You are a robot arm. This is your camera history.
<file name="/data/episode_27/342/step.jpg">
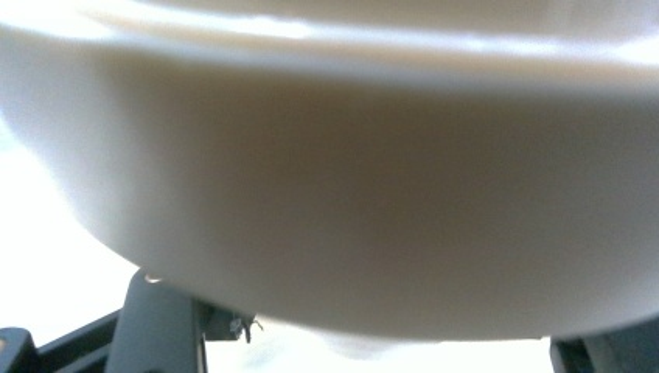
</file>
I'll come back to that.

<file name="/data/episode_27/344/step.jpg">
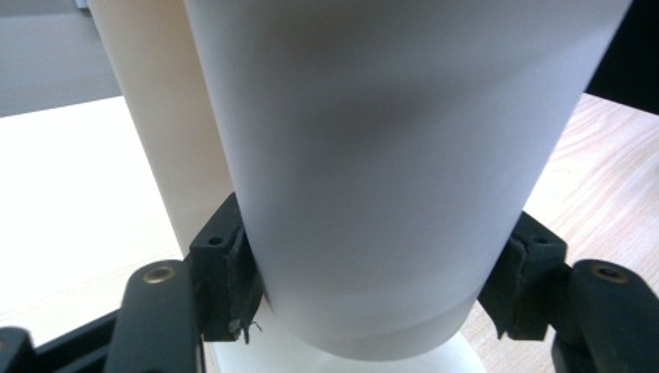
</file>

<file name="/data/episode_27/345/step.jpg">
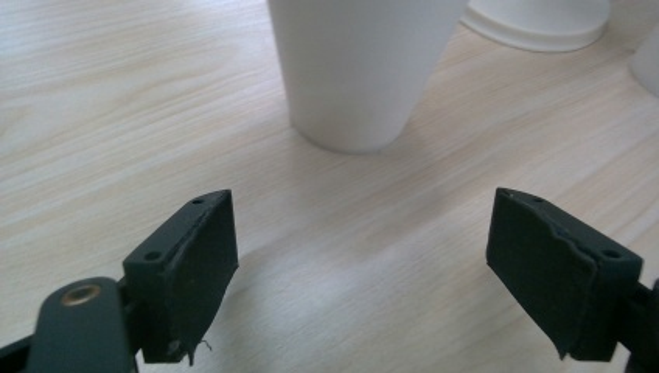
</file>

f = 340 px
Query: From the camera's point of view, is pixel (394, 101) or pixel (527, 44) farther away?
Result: pixel (527, 44)
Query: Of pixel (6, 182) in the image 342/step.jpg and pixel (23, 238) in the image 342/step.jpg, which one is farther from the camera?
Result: pixel (6, 182) in the image 342/step.jpg
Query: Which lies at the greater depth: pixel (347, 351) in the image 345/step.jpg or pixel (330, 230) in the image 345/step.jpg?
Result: pixel (330, 230) in the image 345/step.jpg
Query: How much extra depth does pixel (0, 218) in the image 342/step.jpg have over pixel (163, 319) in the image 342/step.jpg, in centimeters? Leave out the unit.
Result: 22.3
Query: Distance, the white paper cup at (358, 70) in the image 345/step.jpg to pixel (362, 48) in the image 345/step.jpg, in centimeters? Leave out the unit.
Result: 0.8
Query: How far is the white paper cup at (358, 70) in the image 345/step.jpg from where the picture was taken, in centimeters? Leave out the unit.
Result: 10.9
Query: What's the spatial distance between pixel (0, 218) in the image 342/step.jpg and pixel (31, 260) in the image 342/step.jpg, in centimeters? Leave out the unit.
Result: 7.6
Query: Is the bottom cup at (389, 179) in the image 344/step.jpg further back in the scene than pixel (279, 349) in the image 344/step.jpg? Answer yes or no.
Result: no
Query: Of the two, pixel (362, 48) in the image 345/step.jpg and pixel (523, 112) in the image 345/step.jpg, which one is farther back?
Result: pixel (523, 112) in the image 345/step.jpg
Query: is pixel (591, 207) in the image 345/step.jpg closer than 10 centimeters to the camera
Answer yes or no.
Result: no
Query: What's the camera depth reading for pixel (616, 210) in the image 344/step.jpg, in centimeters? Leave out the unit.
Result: 23.4
